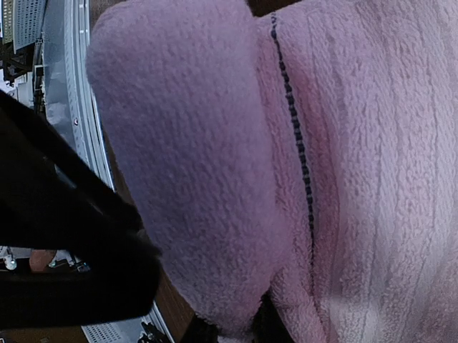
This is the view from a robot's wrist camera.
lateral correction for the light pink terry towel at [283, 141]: right
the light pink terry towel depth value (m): 0.065
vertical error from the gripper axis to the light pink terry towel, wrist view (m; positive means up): 0.068
